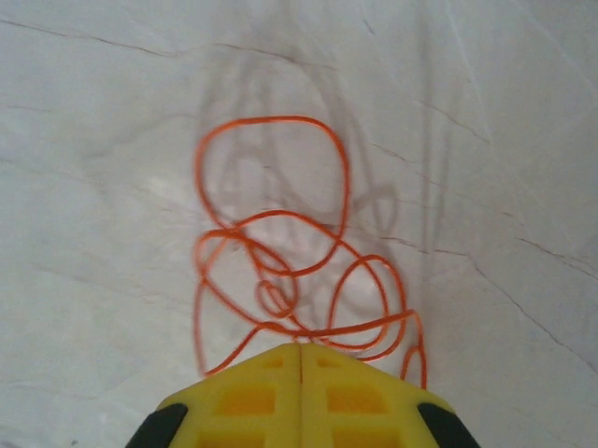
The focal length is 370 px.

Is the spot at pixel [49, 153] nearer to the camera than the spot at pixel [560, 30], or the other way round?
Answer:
The spot at pixel [560, 30].
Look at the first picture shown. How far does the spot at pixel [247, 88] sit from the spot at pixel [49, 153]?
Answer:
8.5 cm.
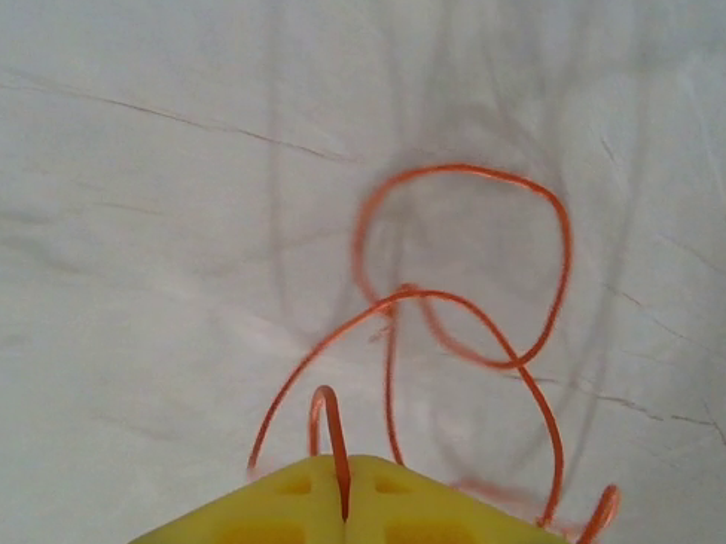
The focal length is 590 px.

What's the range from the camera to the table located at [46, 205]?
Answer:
16.8 cm.
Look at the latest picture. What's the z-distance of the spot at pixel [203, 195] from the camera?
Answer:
15.9 cm.
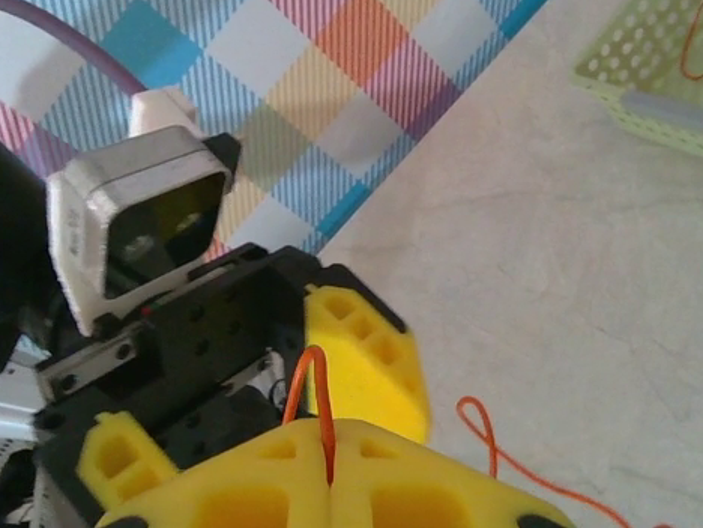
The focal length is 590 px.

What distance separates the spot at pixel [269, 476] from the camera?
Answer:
7.4 cm.
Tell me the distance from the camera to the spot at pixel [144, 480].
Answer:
15.9 cm.
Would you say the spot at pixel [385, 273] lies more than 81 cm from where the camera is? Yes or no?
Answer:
No.
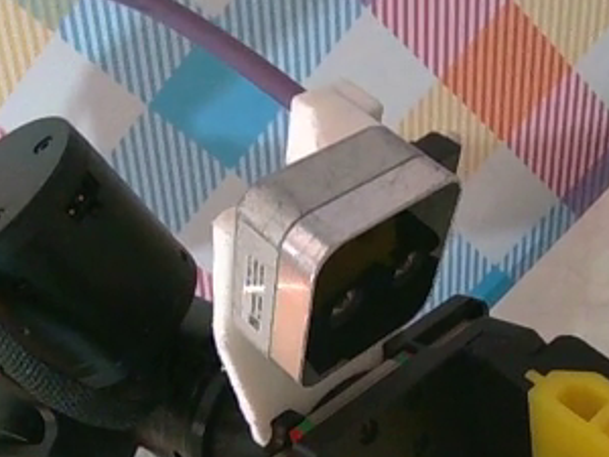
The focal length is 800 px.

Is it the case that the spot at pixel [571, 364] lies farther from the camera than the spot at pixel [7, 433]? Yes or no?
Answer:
No.
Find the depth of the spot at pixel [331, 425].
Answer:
18.3 cm.
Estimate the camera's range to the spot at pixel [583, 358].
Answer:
19.7 cm.
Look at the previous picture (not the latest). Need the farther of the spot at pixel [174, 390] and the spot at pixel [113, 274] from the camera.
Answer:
The spot at pixel [174, 390].
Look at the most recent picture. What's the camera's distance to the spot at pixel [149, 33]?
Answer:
64.9 cm.
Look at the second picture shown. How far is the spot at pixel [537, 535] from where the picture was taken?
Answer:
6.7 cm.
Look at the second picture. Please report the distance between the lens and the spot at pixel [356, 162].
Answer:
14.9 cm.
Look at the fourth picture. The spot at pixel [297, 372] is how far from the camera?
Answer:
16.5 cm.
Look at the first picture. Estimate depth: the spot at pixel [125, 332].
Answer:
17.0 cm.
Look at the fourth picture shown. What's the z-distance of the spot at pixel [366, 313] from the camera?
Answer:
16.9 cm.
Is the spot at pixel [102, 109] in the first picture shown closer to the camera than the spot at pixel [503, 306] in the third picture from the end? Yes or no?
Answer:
Yes.
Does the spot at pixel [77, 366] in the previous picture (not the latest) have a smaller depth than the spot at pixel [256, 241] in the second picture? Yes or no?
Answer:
No.
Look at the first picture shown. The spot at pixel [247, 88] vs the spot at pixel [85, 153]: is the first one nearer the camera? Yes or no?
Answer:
Yes.
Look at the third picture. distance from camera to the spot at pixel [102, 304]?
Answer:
19.2 cm.
